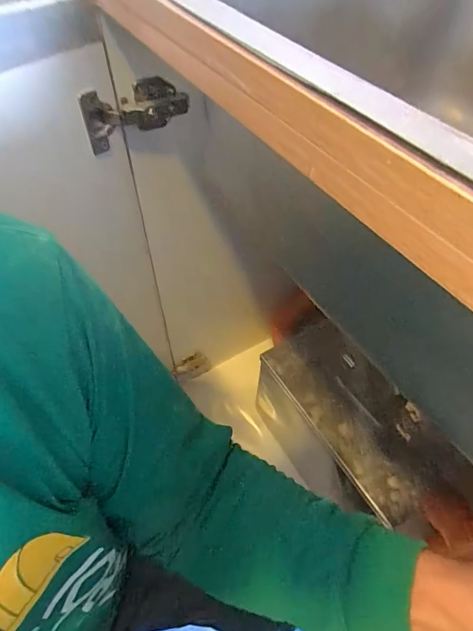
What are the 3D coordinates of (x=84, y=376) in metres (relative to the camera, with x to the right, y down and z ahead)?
(-0.085, 0.034, 0.214)

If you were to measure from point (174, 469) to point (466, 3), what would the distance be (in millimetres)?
573

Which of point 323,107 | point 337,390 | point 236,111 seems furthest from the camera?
point 337,390

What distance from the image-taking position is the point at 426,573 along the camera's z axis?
8.87 inches

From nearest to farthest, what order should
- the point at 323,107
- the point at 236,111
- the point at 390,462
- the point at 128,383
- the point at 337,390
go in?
the point at 323,107 < the point at 236,111 < the point at 128,383 < the point at 390,462 < the point at 337,390

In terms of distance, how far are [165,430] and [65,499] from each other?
92 millimetres

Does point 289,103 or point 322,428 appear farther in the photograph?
point 322,428

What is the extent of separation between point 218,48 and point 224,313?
77.6 cm

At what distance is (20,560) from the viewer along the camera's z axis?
0.202m

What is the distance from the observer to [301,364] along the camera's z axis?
26.15 inches

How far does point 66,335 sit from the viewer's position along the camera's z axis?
0.678 ft

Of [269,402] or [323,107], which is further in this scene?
[269,402]

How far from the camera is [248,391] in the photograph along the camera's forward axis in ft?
3.018

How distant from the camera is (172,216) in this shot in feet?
2.369

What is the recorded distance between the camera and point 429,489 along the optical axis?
0.554 metres

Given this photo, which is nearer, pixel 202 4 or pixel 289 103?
pixel 289 103

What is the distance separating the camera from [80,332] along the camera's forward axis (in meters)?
0.209

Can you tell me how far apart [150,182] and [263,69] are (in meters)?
0.478

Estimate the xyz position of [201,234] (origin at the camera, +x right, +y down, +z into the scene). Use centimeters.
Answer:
(-6.9, -16.0, 75.5)

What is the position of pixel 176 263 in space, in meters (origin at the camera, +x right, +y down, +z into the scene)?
(-0.137, -0.118, 0.865)

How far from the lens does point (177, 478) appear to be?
29.6cm

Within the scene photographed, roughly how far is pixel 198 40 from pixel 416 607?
1.147 feet

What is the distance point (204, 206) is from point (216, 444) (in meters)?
0.448
